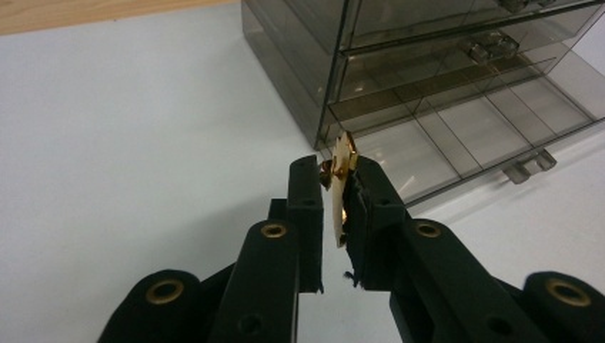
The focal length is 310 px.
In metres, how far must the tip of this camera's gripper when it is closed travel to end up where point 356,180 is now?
0.022

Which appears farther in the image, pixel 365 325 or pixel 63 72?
pixel 63 72

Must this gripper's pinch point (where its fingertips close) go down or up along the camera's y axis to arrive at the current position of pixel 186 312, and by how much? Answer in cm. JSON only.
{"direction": "down", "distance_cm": 1.7}

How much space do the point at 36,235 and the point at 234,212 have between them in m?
0.099

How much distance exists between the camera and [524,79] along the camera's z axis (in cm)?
26.2

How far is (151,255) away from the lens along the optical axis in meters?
0.155

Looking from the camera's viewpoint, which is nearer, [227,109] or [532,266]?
[532,266]

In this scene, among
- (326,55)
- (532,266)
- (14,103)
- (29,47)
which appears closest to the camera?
(326,55)

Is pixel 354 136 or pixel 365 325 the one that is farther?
pixel 354 136

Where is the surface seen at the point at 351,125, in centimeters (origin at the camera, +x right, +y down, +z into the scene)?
(3.1, -3.0, 19.6)

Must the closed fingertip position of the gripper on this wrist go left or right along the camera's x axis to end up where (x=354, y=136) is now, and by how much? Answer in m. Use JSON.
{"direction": "right", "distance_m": 0.025}

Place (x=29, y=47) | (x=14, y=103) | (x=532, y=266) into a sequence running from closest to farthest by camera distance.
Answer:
1. (x=532, y=266)
2. (x=14, y=103)
3. (x=29, y=47)

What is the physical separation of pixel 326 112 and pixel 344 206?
3.51 inches

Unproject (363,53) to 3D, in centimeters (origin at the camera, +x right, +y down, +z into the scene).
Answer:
(2.9, -5.7, 14.9)

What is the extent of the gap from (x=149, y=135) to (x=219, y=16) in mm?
137

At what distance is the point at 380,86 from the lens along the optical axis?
0.582 feet

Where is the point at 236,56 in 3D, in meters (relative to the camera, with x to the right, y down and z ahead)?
(-0.052, -0.091, 0.243)

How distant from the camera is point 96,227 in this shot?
160 mm

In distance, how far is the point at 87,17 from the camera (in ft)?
0.899

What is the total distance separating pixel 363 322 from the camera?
14.8cm

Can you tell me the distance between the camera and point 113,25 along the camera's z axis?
0.249 meters

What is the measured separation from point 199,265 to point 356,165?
10.2 cm

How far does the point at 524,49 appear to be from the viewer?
0.719 feet

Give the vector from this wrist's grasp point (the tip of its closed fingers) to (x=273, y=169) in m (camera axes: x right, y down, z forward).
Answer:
(-0.028, -0.009, 0.077)

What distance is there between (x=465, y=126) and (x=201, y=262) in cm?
20.1

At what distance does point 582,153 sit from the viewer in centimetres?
22.6

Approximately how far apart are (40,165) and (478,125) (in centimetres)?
28.8
